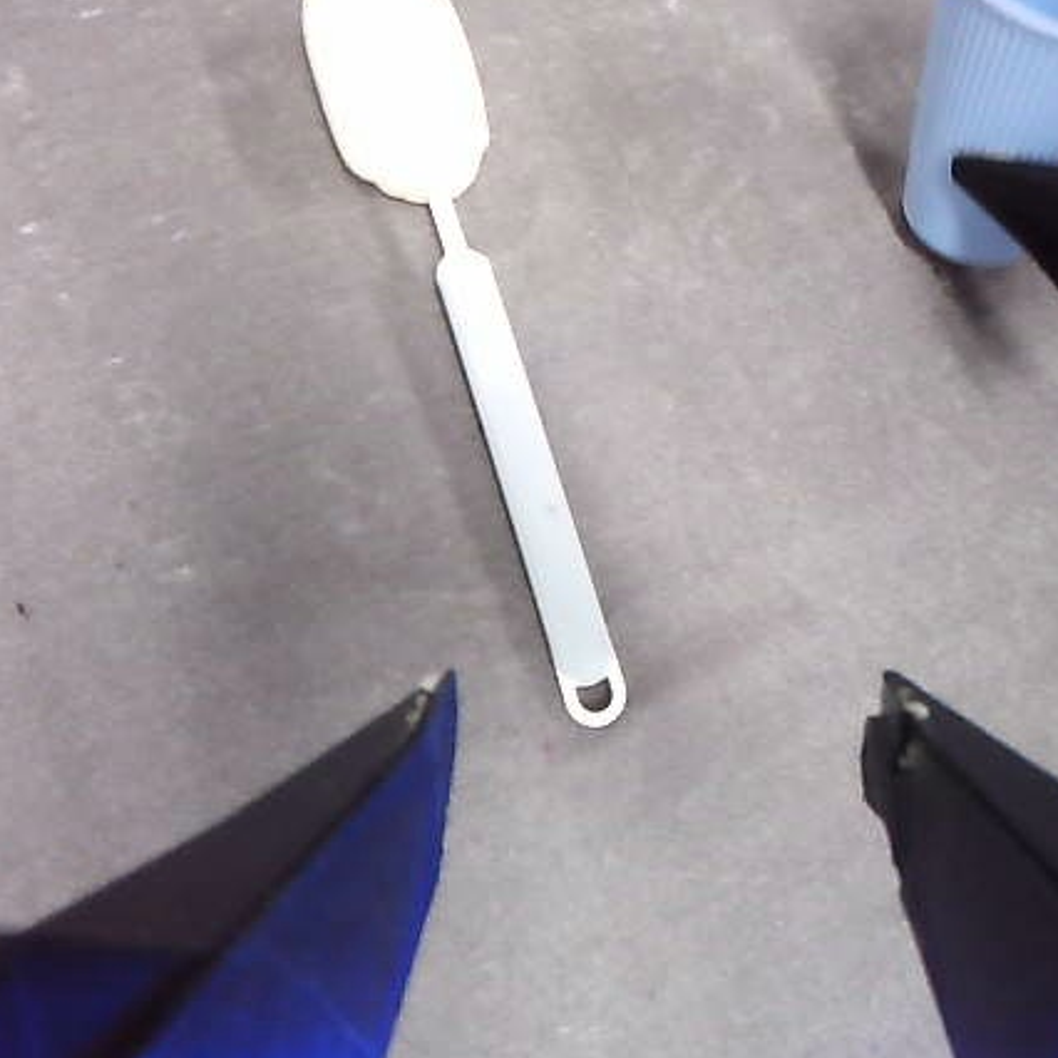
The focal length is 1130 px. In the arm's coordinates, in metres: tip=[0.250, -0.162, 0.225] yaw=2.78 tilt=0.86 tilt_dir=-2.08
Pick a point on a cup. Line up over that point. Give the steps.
Cup: at (1046, 60)
Where the gripper would land: (541, 937)
Gap right in the picture ≈ 0.134 m
Gap up in the picture ≈ 0.237 m
Picture right, in the arm's axes = (cos(yaw), sin(yaw)) = (cos(2.78), sin(2.78)) = (-0.935, 0.354)
Picture up, in the arm's axes = (-sin(yaw), cos(yaw)) = (-0.354, -0.935)
Move = gap right × picture right + gap up × picture up = 0.134 × (-0.935, 0.354) + 0.237 × (-0.354, -0.935) = (-0.209, -0.174) m
New position = tip + move = (0.250, -0.162) + (-0.209, -0.174) = (0.041, -0.336) m
Distance to move = √((-0.209)² + (-0.174)²) = 0.272 m
Already lined up (within 0.02 m)? 0.272 ≥ 0.02, so no
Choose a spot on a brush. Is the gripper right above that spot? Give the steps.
Brush: at (515, 423)
Where the gripper would land: (541, 937)
Gap right in the picture ≈ -0.018 m
Gap up in the picture ≈ 0.154 m
Picture right, in the arm's axes = (cos(yaw), sin(yaw)) = (cos(2.78), sin(2.78)) = (-0.935, 0.354)
Picture up, in the arm's axes = (-sin(yaw), cos(yaw)) = (-0.354, -0.935)
Move = gap right × picture right + gap up × picture up = -0.018 × (-0.935, 0.354) + 0.154 × (-0.354, -0.935) = (-0.038, -0.150) m
New position = tip + move = (0.250, -0.162) + (-0.038, -0.150) = (0.212, -0.312) m
Distance to move = √((-0.038)² + (-0.150)²) = 0.155 m
Lined up (within 0.02 m)? 0.155 ≥ 0.02, so no
